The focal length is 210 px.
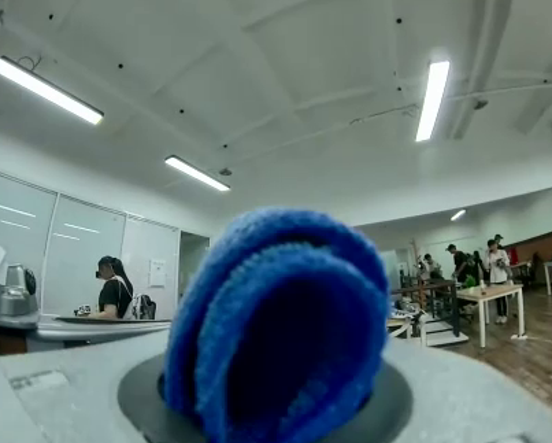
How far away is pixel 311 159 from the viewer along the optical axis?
13.850 feet

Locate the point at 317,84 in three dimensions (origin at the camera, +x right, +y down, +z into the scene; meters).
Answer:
(0.563, -1.822, 2.414)

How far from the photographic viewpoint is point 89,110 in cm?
139.9

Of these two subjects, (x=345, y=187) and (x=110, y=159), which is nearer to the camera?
(x=110, y=159)

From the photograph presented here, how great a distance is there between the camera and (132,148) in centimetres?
307.1

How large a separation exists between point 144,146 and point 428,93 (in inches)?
160.37

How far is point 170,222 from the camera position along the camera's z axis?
3.659 metres

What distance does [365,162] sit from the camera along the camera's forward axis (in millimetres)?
3738

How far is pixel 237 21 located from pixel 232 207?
3832 millimetres

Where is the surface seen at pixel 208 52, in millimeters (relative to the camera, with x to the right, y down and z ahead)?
(-757, -1930, 1878)

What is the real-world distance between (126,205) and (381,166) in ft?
14.915

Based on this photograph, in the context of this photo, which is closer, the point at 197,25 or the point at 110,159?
the point at 197,25

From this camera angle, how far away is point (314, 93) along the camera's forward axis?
8.445 feet

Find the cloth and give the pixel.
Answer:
(274, 368)

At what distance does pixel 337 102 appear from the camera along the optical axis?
8.854ft

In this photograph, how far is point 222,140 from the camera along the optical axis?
3432 mm

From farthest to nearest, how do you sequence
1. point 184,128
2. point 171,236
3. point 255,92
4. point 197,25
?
point 171,236 > point 184,128 > point 255,92 > point 197,25

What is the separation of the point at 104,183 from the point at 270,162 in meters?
3.066
